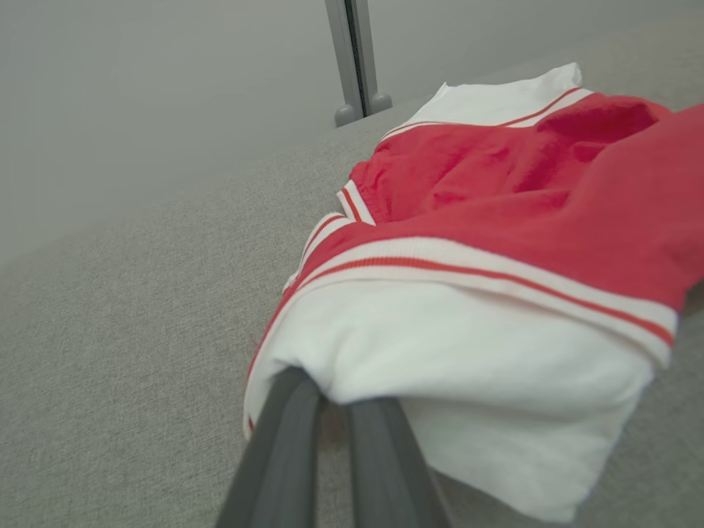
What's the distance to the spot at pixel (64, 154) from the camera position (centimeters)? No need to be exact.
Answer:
55
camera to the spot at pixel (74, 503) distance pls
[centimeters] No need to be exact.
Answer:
15
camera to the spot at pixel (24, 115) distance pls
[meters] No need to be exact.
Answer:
0.50
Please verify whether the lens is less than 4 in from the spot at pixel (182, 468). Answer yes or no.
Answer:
no
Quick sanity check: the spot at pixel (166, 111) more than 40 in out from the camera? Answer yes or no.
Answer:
no
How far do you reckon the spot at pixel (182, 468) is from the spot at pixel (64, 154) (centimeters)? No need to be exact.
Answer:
61
